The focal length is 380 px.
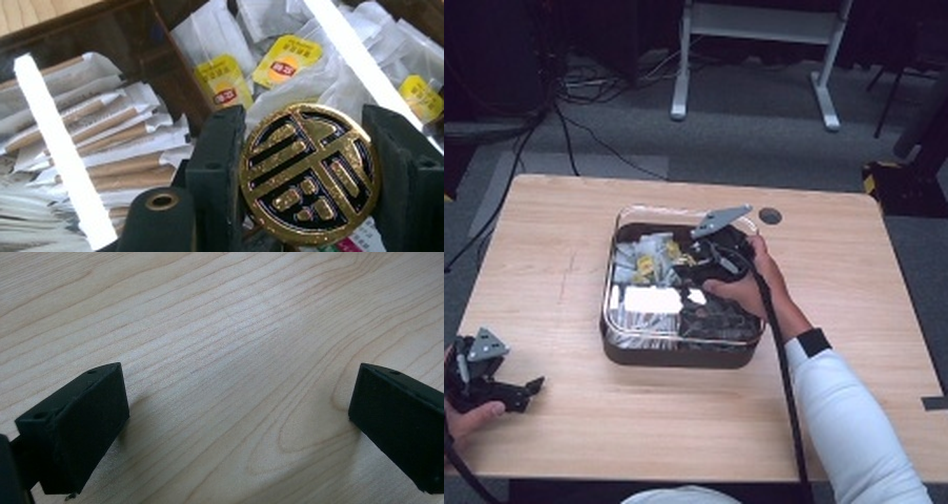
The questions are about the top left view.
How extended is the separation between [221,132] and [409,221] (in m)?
0.045

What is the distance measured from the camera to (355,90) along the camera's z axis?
0.565 ft

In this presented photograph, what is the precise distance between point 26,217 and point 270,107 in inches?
4.07

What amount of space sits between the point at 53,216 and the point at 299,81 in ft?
0.367

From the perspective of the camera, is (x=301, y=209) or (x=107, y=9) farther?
(x=107, y=9)

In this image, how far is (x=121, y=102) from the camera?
0.191 m

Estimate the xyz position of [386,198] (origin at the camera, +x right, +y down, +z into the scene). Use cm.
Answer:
(3.7, 1.6, 8.2)

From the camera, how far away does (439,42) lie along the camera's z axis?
0.184 meters

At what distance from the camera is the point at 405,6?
7.67 inches

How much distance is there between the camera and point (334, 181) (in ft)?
0.286

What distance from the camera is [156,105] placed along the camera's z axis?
0.192 metres

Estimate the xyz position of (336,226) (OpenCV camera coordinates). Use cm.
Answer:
(2.6, 2.2, 8.3)

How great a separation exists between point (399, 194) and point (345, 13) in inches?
5.64

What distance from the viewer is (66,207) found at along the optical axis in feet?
0.514

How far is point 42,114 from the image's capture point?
7.27 inches

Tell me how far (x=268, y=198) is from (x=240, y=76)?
0.110m

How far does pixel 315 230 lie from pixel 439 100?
147mm

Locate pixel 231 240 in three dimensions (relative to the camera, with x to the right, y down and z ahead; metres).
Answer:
(0.002, 0.023, 0.077)

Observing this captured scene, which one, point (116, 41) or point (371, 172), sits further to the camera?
point (116, 41)

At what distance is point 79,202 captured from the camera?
0.158 metres

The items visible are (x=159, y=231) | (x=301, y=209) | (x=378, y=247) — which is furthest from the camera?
(x=378, y=247)

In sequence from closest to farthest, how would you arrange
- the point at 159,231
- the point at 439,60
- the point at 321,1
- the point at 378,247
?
the point at 159,231 → the point at 378,247 → the point at 439,60 → the point at 321,1

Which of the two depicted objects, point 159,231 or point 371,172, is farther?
point 371,172
